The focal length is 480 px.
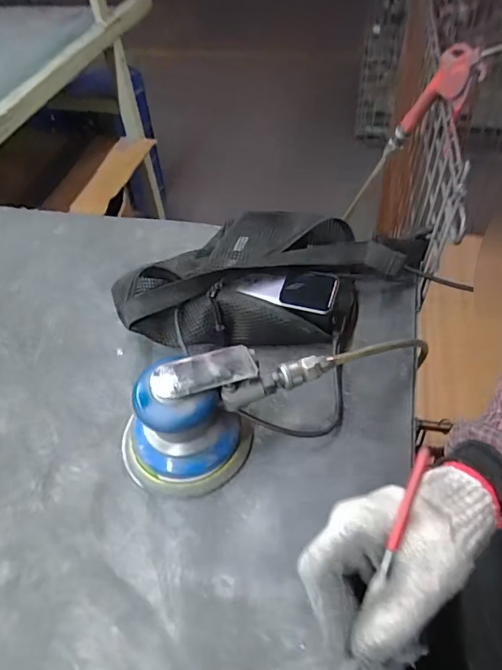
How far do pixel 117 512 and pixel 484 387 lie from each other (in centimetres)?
82.2

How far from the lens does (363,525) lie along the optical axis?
0.308 meters

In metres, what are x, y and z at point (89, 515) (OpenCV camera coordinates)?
(-0.139, 0.155, 0.415)

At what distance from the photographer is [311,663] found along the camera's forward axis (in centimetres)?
33.6

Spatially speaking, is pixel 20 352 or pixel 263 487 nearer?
pixel 263 487

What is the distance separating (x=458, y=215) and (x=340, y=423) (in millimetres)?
240

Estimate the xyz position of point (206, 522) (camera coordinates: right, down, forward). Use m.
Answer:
(-0.037, 0.156, 0.404)

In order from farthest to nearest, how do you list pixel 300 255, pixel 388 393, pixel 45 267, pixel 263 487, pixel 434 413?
pixel 434 413 → pixel 45 267 → pixel 300 255 → pixel 388 393 → pixel 263 487

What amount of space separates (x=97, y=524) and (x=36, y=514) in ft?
0.189

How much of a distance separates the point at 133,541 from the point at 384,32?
262.4 cm

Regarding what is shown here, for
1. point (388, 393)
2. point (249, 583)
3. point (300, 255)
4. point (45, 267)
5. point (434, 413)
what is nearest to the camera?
point (249, 583)

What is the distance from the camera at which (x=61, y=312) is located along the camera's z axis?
0.584 metres

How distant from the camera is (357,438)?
0.449 m

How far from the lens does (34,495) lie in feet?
1.419

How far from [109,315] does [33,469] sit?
0.195 m

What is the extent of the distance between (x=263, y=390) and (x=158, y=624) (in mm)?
192

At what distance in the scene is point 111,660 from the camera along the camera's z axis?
1.135 ft

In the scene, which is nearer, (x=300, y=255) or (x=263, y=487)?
(x=263, y=487)

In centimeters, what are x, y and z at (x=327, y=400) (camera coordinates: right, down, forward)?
(7.5, 6.3, 46.8)

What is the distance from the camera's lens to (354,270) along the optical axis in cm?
55.5

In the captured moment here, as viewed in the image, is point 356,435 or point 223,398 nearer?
point 223,398

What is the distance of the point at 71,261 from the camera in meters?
0.640

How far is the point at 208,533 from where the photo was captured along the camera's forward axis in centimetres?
39.8
